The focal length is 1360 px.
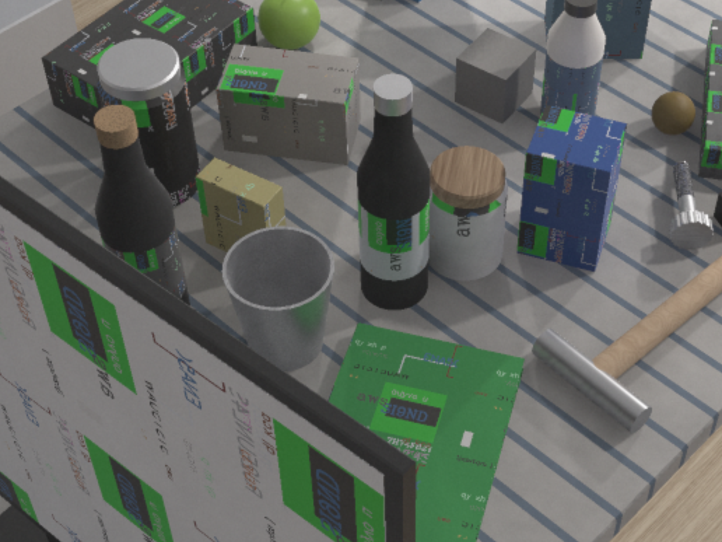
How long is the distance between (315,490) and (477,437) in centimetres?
53.2

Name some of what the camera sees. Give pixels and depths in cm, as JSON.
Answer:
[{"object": "box", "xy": [570, 186], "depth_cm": 114.5}, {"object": "bottle", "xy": [574, 55], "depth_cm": 124.7}, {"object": "jar", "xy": [466, 213], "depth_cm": 114.0}]

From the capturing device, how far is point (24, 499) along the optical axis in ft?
2.947

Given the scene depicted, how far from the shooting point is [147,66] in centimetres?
118.1

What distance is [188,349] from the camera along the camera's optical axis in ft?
1.846

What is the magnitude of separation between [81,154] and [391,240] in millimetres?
370

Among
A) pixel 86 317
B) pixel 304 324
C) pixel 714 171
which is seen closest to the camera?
pixel 86 317

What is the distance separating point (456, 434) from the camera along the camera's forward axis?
3.553 feet

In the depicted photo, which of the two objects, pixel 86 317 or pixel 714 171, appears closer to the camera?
pixel 86 317

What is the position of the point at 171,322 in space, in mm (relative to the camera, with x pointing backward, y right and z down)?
(-559, -77, 21)

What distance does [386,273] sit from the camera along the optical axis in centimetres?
115.3

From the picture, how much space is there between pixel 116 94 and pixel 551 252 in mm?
405

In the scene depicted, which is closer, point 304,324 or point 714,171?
point 304,324

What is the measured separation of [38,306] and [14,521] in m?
0.445

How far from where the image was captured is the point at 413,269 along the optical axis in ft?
3.789

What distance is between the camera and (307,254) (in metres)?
1.133

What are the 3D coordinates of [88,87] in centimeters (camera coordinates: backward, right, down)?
(-130.5, -25.8, -17.4)

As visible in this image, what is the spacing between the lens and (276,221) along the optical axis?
118.9cm
